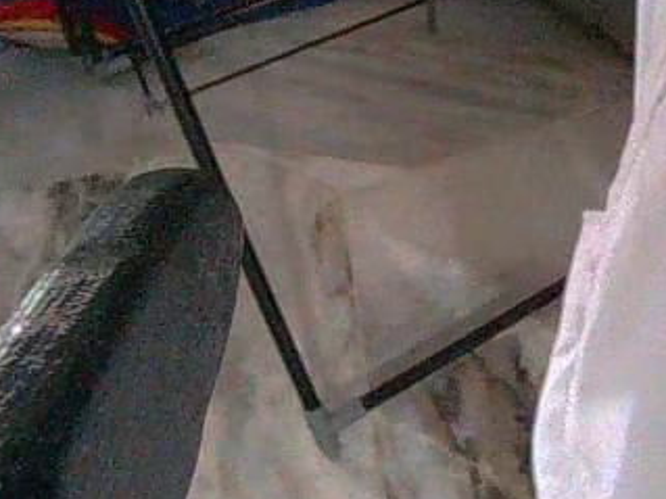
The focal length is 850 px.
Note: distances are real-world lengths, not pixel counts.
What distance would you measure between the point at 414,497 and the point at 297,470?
0.384ft

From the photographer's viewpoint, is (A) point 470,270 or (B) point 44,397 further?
(A) point 470,270

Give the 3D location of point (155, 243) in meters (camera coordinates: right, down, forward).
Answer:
(-0.016, -0.001, 0.080)

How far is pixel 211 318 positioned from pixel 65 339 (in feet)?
0.087

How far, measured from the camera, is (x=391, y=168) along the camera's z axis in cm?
108.6

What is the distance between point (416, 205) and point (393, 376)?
239 millimetres

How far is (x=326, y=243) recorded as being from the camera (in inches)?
40.04

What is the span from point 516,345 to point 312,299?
0.773ft

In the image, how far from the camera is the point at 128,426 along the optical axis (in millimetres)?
71

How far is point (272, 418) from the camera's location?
884 millimetres

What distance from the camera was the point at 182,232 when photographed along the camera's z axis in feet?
0.278

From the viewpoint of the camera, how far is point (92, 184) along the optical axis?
114.7cm

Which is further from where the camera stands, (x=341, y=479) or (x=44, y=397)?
(x=341, y=479)

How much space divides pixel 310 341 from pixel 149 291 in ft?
2.844

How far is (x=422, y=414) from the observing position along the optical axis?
2.815 ft

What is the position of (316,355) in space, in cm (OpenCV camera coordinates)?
(-1.4, 11.3, 92.4)

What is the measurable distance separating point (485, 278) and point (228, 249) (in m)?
0.871

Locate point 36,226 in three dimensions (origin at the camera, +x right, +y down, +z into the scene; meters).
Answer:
(-0.361, -0.030, 1.112)

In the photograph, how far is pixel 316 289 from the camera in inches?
38.45

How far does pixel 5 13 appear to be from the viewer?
1177 millimetres
